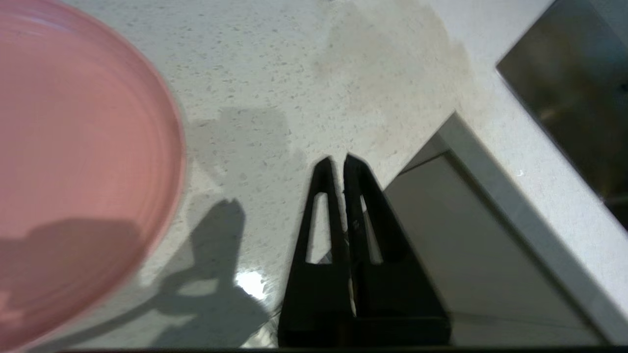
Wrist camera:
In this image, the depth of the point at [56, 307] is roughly 7.0 inches.
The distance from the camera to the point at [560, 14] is 19.7 inches.
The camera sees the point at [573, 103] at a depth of 16.9 inches.
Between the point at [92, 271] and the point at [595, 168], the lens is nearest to the point at [92, 271].
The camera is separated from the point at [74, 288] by 7.2 inches.
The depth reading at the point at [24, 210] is 7.5 inches.
